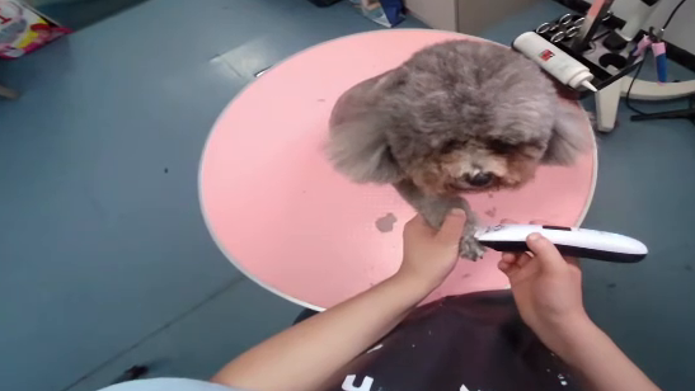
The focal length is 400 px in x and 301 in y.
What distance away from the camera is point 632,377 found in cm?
36.4

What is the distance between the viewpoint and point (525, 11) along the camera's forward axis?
156.9 centimetres

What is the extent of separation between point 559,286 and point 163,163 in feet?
6.179

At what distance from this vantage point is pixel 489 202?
0.666 m

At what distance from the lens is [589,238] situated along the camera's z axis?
0.382 metres

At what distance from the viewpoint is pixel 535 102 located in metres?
0.277

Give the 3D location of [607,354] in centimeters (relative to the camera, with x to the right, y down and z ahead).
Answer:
(23.2, 18.5, 37.0)

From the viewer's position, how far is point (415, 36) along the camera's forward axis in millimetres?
875

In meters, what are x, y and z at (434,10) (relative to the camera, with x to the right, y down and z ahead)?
(0.358, -1.044, 1.489)

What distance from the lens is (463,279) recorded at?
2.110 feet

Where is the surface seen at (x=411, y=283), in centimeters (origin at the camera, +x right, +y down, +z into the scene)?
(7.1, 11.6, 45.1)

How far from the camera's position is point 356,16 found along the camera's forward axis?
6.547 feet

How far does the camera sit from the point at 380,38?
863 mm
